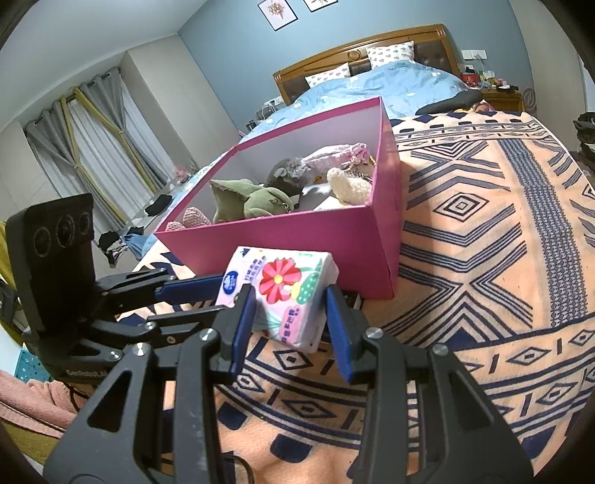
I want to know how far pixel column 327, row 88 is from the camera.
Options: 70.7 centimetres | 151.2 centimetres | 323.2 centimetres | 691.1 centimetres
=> 151.2 centimetres
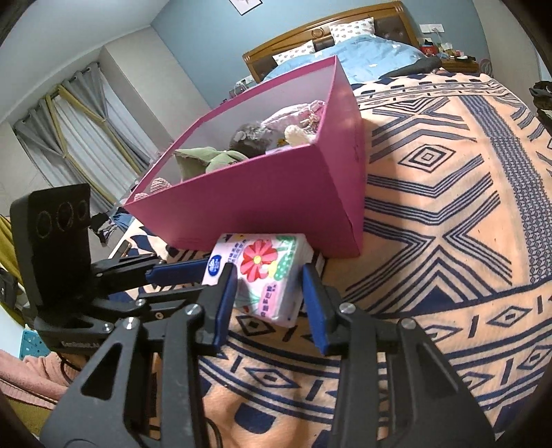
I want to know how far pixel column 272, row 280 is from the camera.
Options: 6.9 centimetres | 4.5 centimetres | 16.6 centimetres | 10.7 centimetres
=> 10.7 centimetres
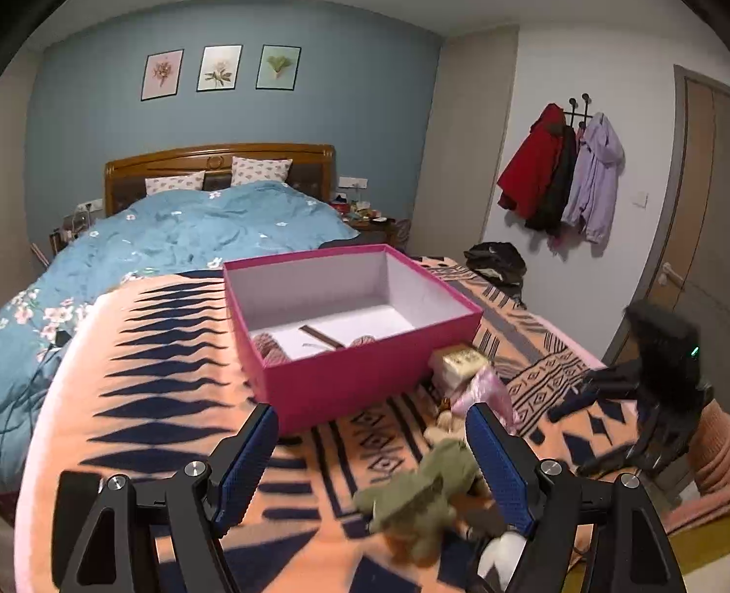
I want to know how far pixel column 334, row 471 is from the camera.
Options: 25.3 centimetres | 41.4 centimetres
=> 25.3 centimetres
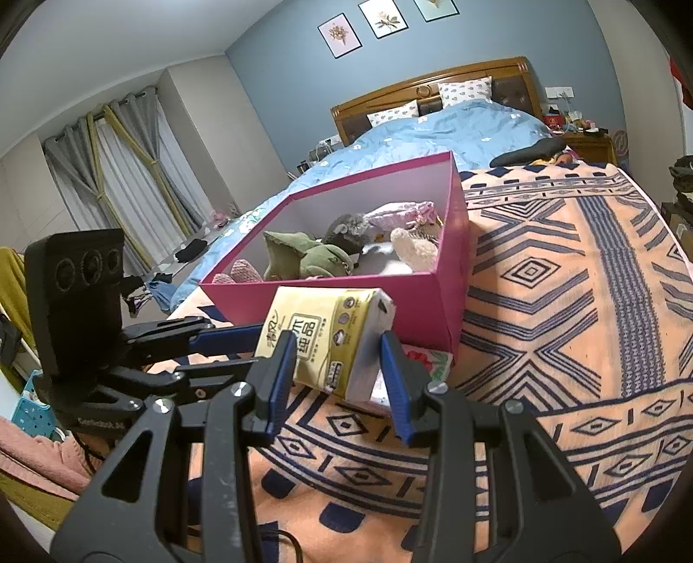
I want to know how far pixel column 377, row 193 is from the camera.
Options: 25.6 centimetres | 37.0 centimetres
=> 37.0 centimetres
